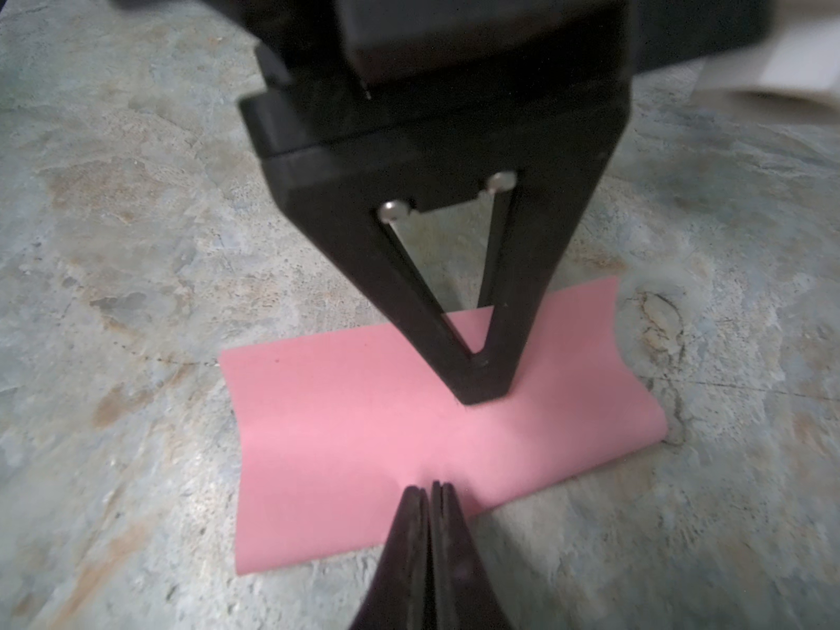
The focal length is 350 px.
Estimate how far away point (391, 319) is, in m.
0.085
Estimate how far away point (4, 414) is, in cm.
11.5
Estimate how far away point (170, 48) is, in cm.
24.4
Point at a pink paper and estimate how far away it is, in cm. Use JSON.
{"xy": [353, 423], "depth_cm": 10.9}
